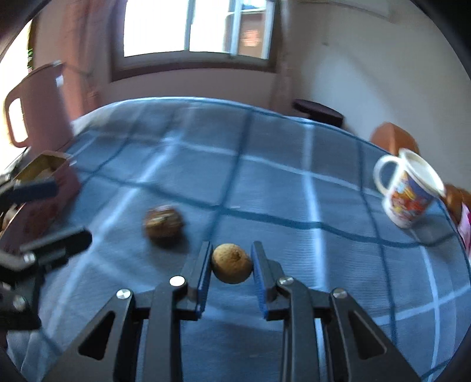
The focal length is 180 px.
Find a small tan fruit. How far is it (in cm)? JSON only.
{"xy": [232, 266], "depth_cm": 10.0}
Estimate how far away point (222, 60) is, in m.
1.233
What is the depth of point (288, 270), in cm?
14.0
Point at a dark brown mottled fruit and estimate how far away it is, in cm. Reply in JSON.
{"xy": [163, 224], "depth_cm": 14.1}
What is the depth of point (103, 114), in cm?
31.1
